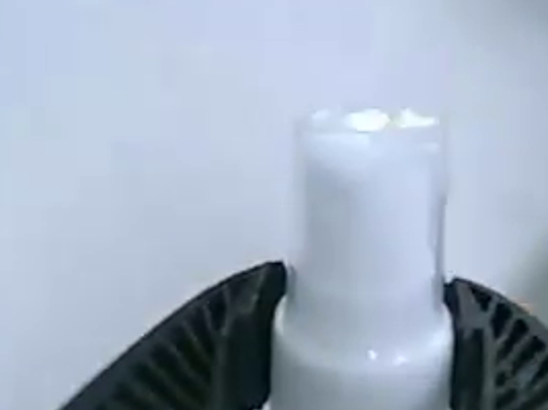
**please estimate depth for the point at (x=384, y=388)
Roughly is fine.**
13 cm

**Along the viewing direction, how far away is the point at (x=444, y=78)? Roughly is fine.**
55 cm

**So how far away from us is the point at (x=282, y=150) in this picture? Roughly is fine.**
52 cm

